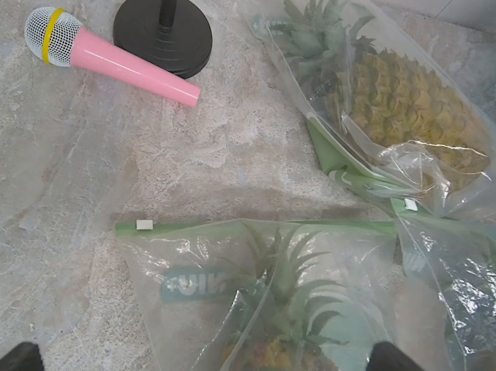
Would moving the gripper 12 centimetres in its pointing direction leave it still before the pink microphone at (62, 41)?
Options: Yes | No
Yes
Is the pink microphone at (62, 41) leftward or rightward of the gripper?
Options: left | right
left
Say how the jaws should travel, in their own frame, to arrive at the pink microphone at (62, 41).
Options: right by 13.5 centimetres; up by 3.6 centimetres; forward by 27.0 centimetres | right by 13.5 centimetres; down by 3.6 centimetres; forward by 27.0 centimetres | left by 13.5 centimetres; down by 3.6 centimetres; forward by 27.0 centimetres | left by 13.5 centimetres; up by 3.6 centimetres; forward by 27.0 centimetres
left by 13.5 centimetres; up by 3.6 centimetres; forward by 27.0 centimetres
